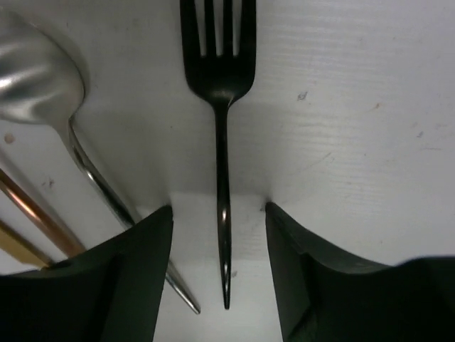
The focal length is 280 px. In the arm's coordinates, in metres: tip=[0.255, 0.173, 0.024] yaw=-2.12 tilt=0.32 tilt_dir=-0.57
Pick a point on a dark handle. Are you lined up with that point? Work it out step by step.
Dark handle: pixel (223, 197)
Spot straight below the gripper: (219, 209)
Offset right in the image ≈ 0.003 m
Offset up in the image ≈ 0.012 m
Image right, in the arm's axes = (cos(yaw), sin(yaw)) = (cos(-2.12), sin(-2.12)) = (-0.522, -0.853)
Image up, in the arm's axes = (-sin(yaw), cos(yaw)) = (0.853, -0.522)
Move = offset right × image right + offset up × image up = 0.003 × (-0.522, -0.853) + 0.012 × (0.853, -0.522) = (0.009, -0.009) m
New position = tip + move = (0.255, 0.173) + (0.009, -0.009) = (0.264, 0.164) m
Distance to move = √(0.009² + (-0.009)²) = 0.013 m
Lined up (within 0.02 m)? 0.013 < 0.02, so yes
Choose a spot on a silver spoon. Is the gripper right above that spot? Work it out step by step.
Silver spoon: pixel (41, 85)
Spot straight below the gripper: (219, 209)
Offset right in the image ≈ -0.062 m
Offset up in the image ≈ 0.070 m
Image right, in the arm's axes = (cos(yaw), sin(yaw)) = (cos(-2.12), sin(-2.12)) = (-0.522, -0.853)
Image up, in the arm's axes = (-sin(yaw), cos(yaw)) = (0.853, -0.522)
Move = offset right × image right + offset up × image up = -0.062 × (-0.522, -0.853) + 0.070 × (0.853, -0.522) = (0.092, 0.016) m
New position = tip + move = (0.255, 0.173) + (0.092, 0.016) = (0.347, 0.189) m
Distance to move = √(0.092² + 0.016²) = 0.093 m
Lined up (within 0.02 m)? 0.093 ≥ 0.02, so no
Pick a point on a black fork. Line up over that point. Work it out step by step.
Black fork: pixel (222, 78)
Spot straight below the gripper: (219, 209)
Offset right in the image ≈ 0.004 m
Offset up in the image ≈ 0.070 m
Image right, in the arm's axes = (cos(yaw), sin(yaw)) = (cos(-2.12), sin(-2.12)) = (-0.522, -0.853)
Image up, in the arm's axes = (-sin(yaw), cos(yaw)) = (0.853, -0.522)
Move = offset right × image right + offset up × image up = 0.004 × (-0.522, -0.853) + 0.070 × (0.853, -0.522) = (0.058, -0.040) m
New position = tip + move = (0.255, 0.173) + (0.058, -0.040) = (0.313, 0.133) m
Distance to move = √(0.058² + (-0.040)²) = 0.070 m
Lined up already (within 0.02 m)? 0.070 ≥ 0.02, so no
